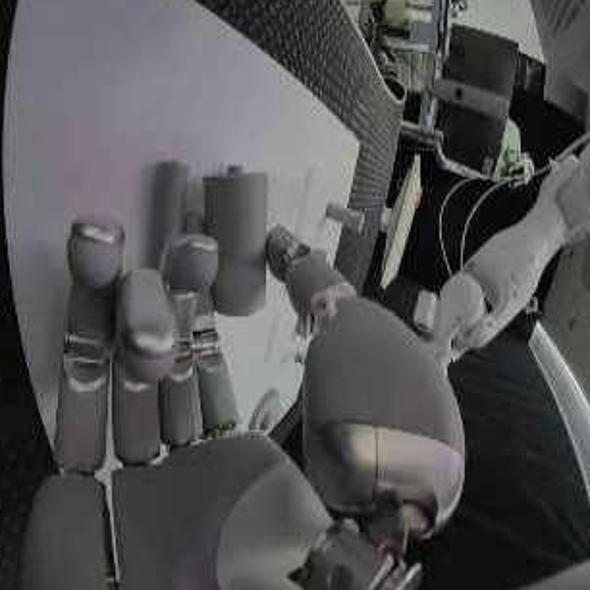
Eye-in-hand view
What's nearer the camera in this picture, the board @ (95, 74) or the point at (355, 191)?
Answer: the board @ (95, 74)
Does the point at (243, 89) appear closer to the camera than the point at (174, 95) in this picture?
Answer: no
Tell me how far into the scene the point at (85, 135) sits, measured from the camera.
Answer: 0.070 meters
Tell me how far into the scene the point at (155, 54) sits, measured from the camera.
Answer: 0.083 meters
